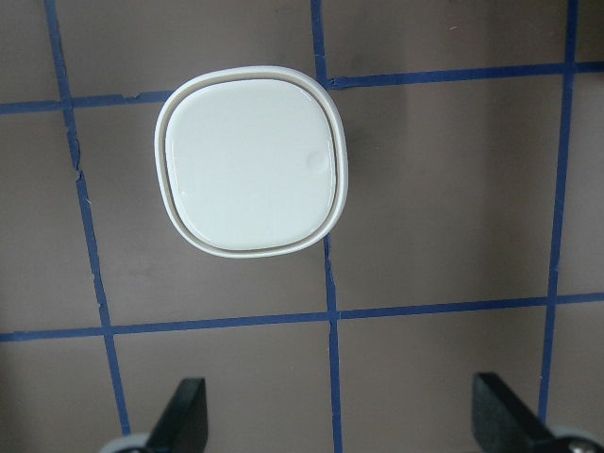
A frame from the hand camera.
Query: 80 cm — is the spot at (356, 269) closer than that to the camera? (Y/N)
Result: Y
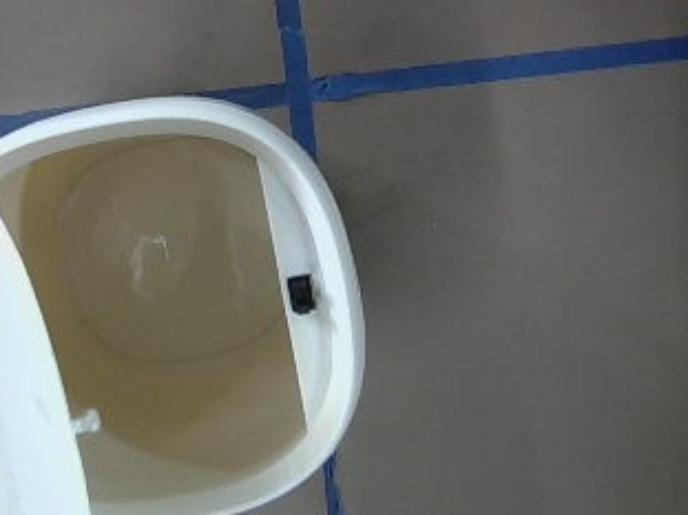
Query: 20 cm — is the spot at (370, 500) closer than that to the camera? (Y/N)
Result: N
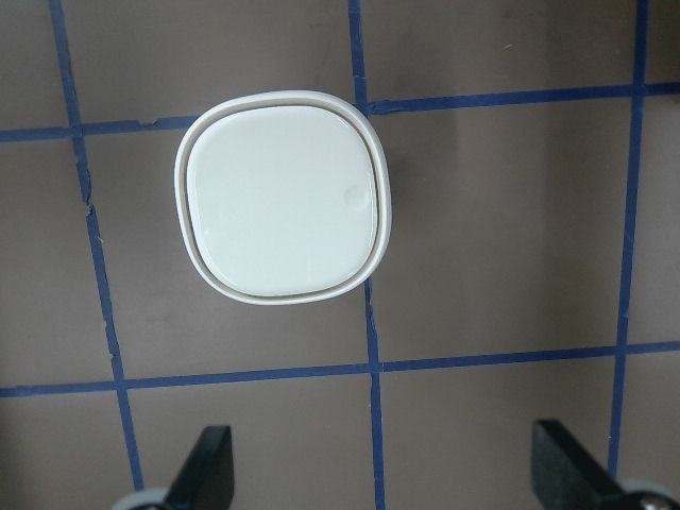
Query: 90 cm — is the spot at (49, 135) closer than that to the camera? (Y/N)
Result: Y
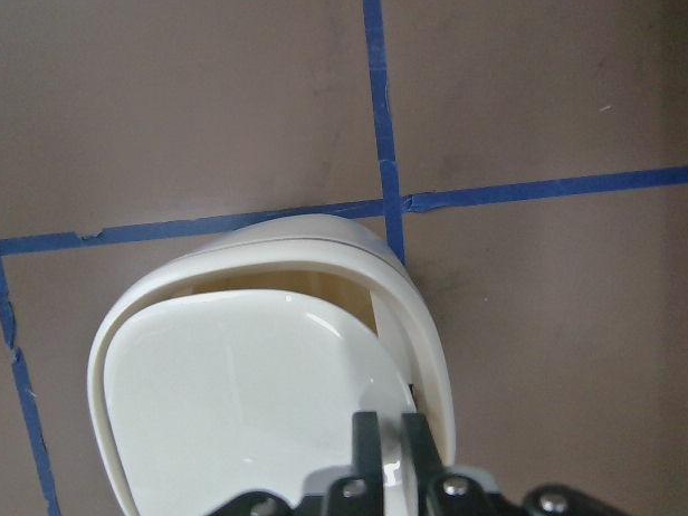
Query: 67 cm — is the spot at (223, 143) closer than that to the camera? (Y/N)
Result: Y
